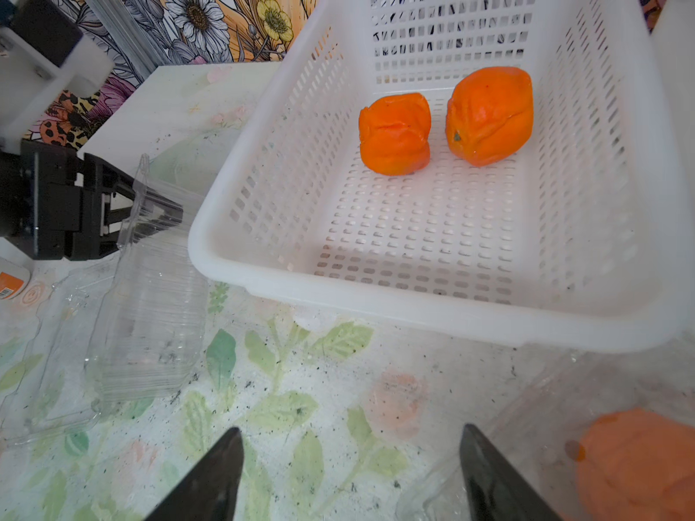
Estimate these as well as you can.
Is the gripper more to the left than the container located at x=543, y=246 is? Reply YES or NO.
YES

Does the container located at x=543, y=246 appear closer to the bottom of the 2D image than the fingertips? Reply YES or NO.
NO

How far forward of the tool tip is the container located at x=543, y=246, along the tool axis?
16.0 cm

